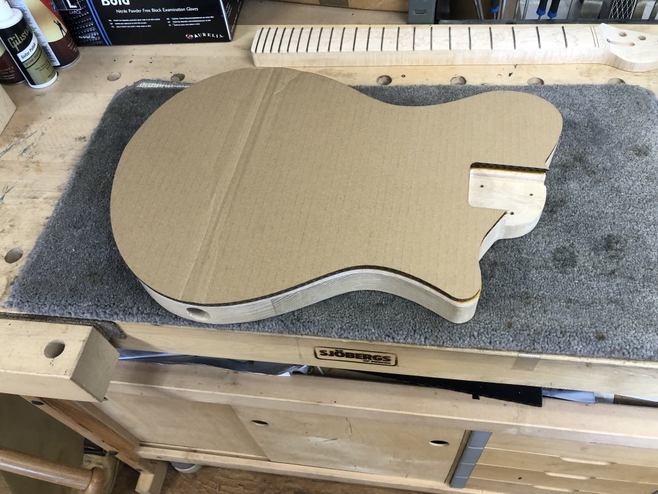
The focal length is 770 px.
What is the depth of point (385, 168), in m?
0.72
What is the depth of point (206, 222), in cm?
69.7
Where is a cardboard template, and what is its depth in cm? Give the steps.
Pixel: (314, 187)
Edge pixels: (114, 210), (545, 164)
Apparent size = √((545 - 114)² + (210 - 164)²) = 433 px
Real size ≈ 40.5 cm
Depth = focal length × real size / apparent size = 770 × 40.5 / 433 = 72.0 cm
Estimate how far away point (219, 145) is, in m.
0.75
